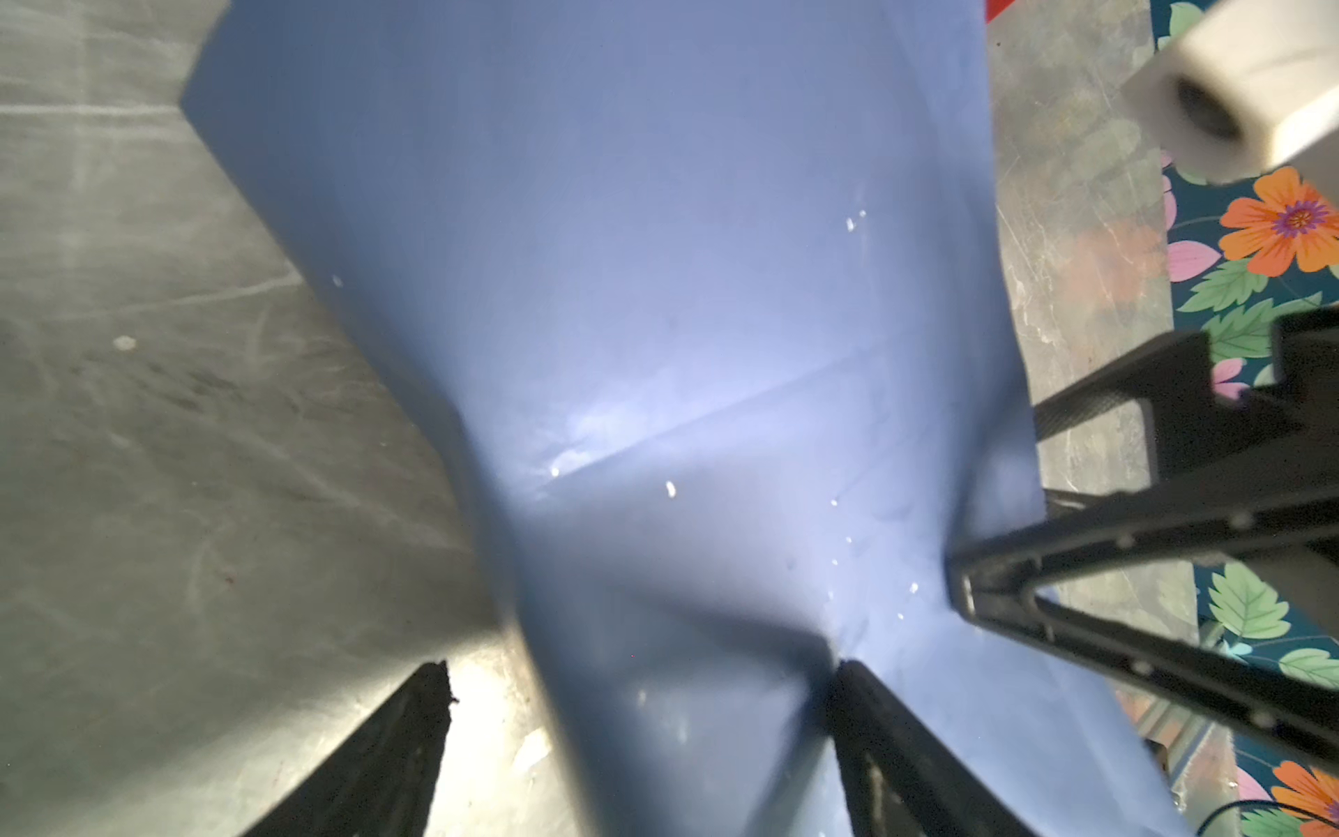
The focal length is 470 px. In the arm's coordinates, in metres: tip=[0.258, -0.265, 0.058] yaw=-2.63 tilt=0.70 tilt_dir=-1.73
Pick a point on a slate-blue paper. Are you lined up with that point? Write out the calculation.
Slate-blue paper: at (653, 290)
Spot straight below the gripper: (641, 691)
Error right in the image ≈ -0.013 m (as if seen from straight overhead; perspective puts the point's pixel right of the landing spot)
Error up in the image ≈ 0.067 m
Image right, in the arm's axes = (cos(yaw), sin(yaw)) = (cos(-2.63), sin(-2.63)) = (-0.872, -0.490)
Image up, in the arm's axes = (-sin(yaw), cos(yaw)) = (0.490, -0.872)
Move = error right × image right + error up × image up = -0.013 × (-0.872, -0.490) + 0.067 × (0.490, -0.872) = (0.044, -0.052) m
New position = tip + move = (0.258, -0.265) + (0.044, -0.052) = (0.302, -0.317) m
Distance to move = √(0.044² + (-0.052)²) = 0.068 m
Lined up (within 0.02 m)? 0.068 ≥ 0.02, so no
